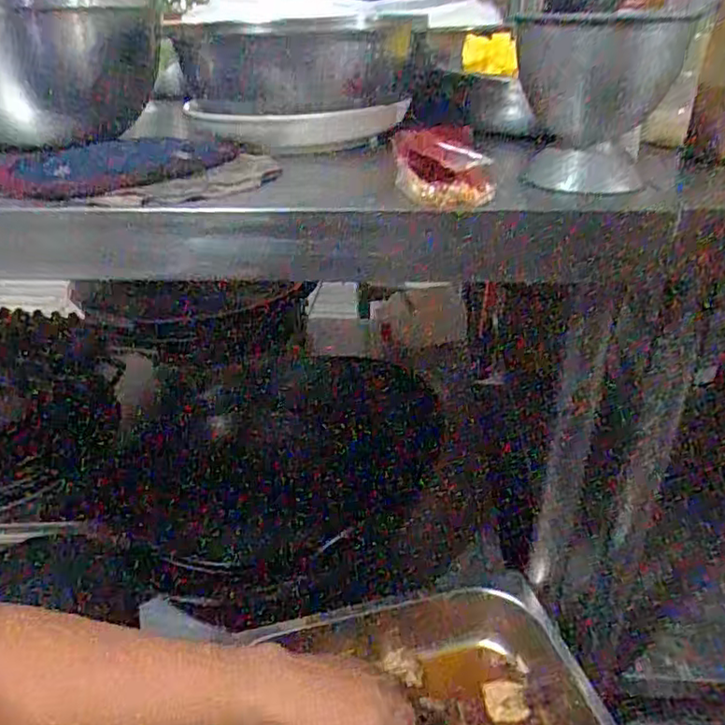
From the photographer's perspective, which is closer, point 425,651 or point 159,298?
point 159,298

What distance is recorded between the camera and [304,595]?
59.6 cm

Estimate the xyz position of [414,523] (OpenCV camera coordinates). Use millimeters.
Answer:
(51, 158, 617)

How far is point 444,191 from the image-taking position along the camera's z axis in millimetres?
422

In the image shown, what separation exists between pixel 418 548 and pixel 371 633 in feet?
0.310

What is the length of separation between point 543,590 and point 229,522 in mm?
312

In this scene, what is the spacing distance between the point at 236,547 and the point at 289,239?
292 mm

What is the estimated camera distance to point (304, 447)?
1.831 feet

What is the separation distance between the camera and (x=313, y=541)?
0.602 metres

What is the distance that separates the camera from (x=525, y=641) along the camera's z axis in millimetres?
613

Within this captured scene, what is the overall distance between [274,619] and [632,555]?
13.52 inches

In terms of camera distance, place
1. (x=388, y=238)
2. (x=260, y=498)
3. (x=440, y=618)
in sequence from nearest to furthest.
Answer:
(x=388, y=238) < (x=260, y=498) < (x=440, y=618)

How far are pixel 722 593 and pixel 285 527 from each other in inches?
15.64

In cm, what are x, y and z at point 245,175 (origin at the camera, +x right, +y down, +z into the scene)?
(-9.5, -15.2, 51.0)

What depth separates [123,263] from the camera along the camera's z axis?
18.11 inches

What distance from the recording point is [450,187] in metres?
0.420

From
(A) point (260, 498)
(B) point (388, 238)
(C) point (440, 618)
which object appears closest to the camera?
(B) point (388, 238)

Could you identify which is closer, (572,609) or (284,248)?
(284,248)

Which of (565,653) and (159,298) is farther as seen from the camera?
(565,653)

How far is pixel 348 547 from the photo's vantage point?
0.606 metres

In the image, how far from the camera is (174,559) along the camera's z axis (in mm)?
553

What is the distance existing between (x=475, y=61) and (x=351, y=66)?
0.162 m

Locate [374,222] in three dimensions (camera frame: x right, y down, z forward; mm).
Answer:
(8, -98, 441)
